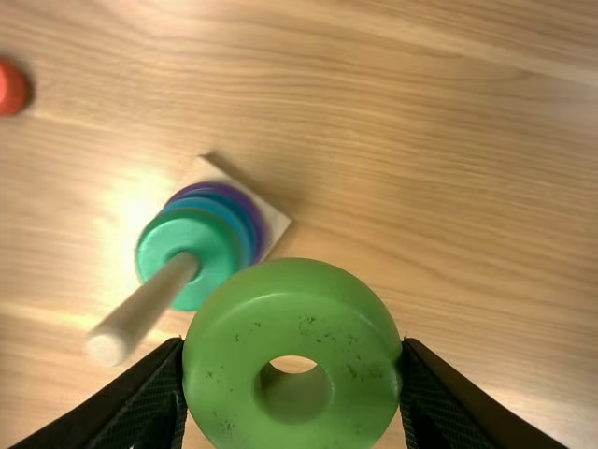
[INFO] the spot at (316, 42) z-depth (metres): 0.264
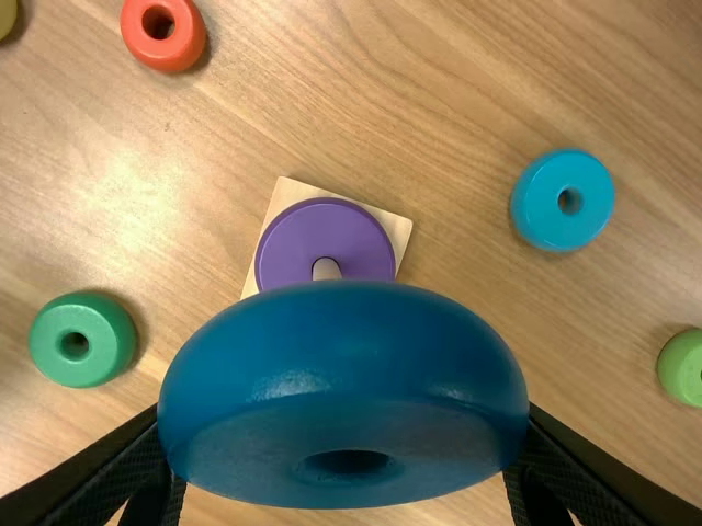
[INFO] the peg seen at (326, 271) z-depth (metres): 0.208
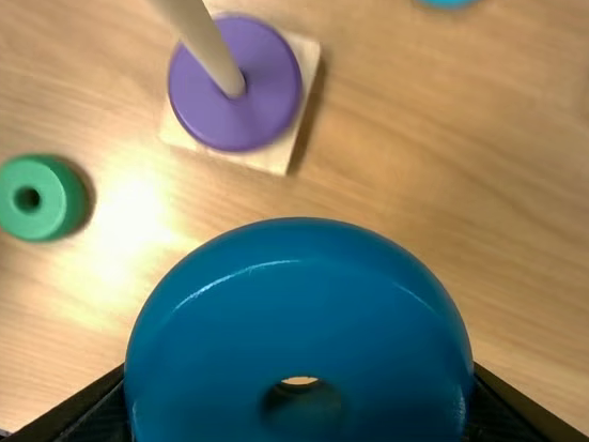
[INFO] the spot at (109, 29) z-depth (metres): 0.274
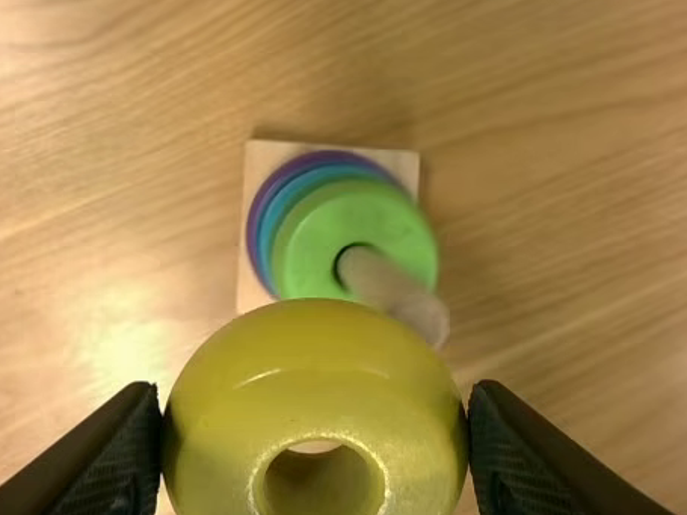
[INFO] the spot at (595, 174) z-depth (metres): 0.318
